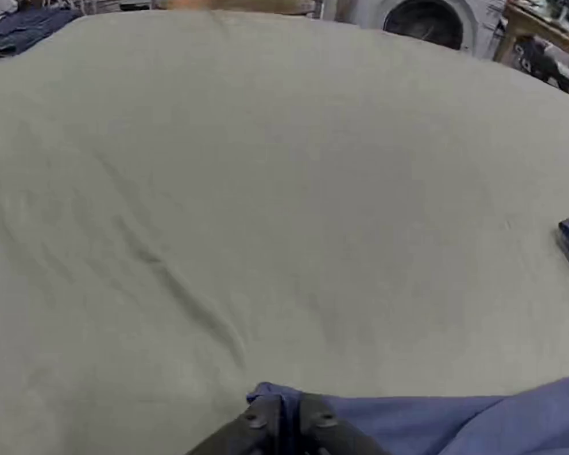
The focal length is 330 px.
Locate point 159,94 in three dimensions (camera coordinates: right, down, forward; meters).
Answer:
(-0.138, -0.150, 0.329)

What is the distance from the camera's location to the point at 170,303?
174 millimetres

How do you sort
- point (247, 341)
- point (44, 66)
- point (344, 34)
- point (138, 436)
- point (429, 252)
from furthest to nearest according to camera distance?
point (344, 34), point (44, 66), point (429, 252), point (247, 341), point (138, 436)

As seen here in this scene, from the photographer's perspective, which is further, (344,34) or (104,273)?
(344,34)

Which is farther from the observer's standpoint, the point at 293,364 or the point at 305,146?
the point at 305,146

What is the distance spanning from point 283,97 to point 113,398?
324 mm

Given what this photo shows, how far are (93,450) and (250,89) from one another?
35.7 centimetres

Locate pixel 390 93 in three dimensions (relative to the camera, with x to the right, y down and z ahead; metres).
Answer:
(0.140, -0.180, 0.399)

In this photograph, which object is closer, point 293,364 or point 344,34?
point 293,364

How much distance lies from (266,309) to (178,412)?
74mm

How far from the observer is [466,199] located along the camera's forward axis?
270 mm

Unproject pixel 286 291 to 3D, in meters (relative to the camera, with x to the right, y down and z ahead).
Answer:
(0.001, 0.037, 0.189)

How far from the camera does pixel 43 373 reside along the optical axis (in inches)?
5.30

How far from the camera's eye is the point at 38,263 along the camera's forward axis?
7.00 inches

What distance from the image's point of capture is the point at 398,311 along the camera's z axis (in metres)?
0.187

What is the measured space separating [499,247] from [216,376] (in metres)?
0.238

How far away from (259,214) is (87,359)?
5.63 inches

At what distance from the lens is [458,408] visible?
119 mm

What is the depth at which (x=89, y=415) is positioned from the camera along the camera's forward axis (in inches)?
4.98

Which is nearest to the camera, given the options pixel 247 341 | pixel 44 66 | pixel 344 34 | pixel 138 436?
pixel 138 436

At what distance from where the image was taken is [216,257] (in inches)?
7.81

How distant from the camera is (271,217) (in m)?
0.225

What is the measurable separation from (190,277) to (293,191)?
0.102 meters
